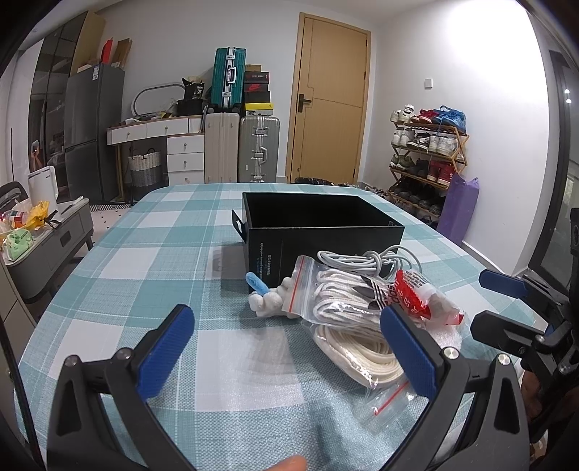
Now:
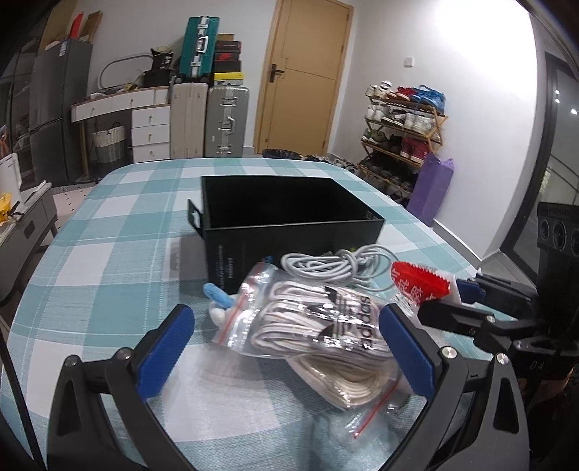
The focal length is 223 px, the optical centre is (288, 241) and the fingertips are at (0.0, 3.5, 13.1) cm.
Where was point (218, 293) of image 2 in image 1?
[258, 281]
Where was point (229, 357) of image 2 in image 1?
[263, 341]
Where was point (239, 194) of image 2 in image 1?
[276, 209]
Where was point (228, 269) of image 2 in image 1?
[267, 266]
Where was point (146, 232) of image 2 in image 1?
[189, 241]
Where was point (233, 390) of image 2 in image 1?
[263, 368]
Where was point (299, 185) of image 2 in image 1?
[329, 201]
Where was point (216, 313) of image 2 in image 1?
[255, 298]
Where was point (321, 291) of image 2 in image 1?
[358, 278]
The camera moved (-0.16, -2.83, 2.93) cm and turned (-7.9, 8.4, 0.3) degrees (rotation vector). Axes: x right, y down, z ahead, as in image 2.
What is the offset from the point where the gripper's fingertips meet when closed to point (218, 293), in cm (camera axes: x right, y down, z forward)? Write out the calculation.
In image 1: (258, 281)
Lens distortion: small
Without the rotation = (258, 281) rotated by (7.9, -8.4, -0.3) degrees = (225, 251)
Disparity in y = 251 − 293 = -42 px
Pixels from centre = 251 − 241 = 10 px
Depth = (focal length × move down − pixels from centre × move ahead) ÷ disparity = (223 × (-2.83) − 10 × 2.93) ÷ (-42) = (-631.09 − 29.3) ÷ (-42) = -660.39 ÷ (-42) = 15.7 cm
Right of the camera ≈ -5.2 cm
Down from the camera ≈ 3.9 cm
Offset = (right, down, depth) − fingertips = (-5.2, 3.9, 15.7) − (0.0, 3.5, 13.1) = (-5.2, 0.4, 2.6) cm
Is that point where the fingertips would close? no
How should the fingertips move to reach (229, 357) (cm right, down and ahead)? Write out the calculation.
In image 1: (263, 341)
Lens distortion: too large to triangulate
Estimated depth ≈ 14.7 cm
Right of the camera ≈ -4.4 cm
Down from the camera ≈ 8.8 cm
Offset = (right, down, depth) − fingertips = (-4.4, 8.8, 14.7) − (0.0, 3.5, 13.1) = (-4.4, 5.3, 1.6) cm
Is that point where the fingertips would close? no
